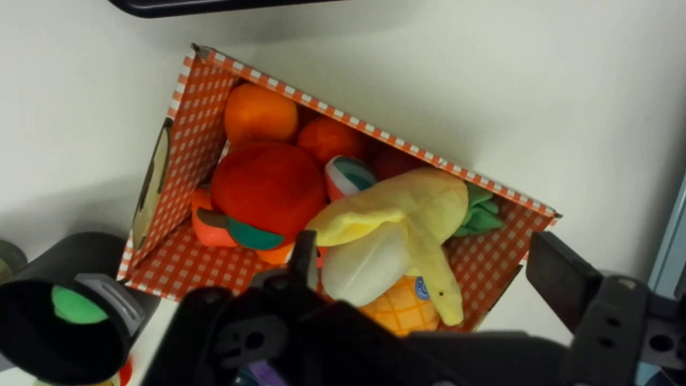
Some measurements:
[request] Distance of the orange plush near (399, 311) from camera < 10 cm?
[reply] nope
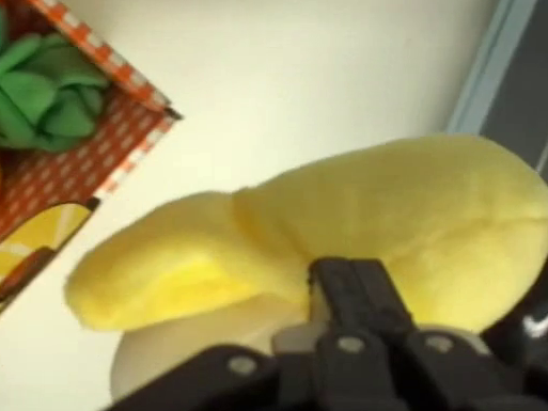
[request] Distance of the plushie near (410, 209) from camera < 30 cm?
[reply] yep
